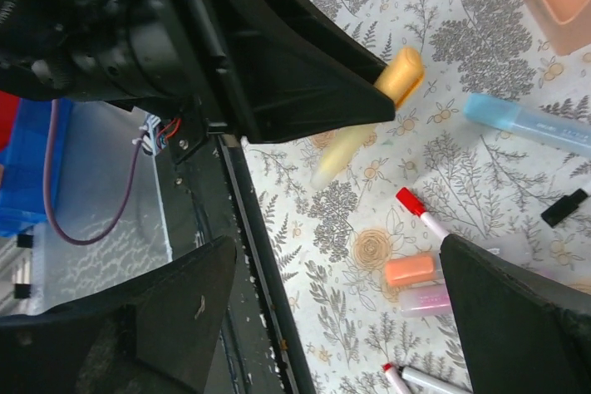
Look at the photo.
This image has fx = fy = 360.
### is the gripper right of the red-capped marker at 406,198
(yes/no)
no

### How far forward of the tool tip is the red-capped marker at 406,198, along the tool axis (centimeters)? A rough figure will do.
~13 cm

